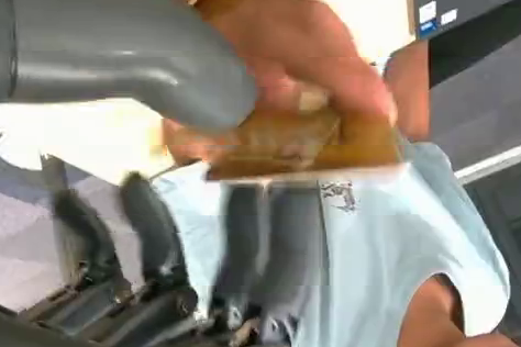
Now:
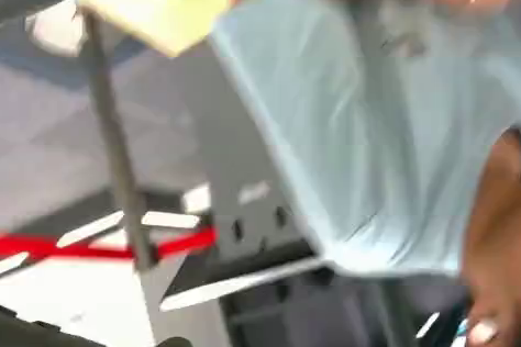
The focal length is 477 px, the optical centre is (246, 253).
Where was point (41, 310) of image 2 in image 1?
out of view
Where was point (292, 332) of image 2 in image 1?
out of view
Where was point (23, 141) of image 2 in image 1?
out of view
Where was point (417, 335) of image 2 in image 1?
out of view
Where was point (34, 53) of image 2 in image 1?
[1, 167]
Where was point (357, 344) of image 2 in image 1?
out of view
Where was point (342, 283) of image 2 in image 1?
out of view
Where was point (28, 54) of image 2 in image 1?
out of view
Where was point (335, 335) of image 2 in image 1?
out of view
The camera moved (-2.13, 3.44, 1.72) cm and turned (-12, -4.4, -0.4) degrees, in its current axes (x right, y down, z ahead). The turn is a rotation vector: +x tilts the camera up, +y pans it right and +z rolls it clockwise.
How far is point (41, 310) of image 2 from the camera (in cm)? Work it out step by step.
In image 1: out of view, so can't triangulate
Depth by eye: about 304.4 cm
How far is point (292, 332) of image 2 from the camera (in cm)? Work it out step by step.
In image 1: out of view, so can't triangulate
Depth by eye: about 366.6 cm
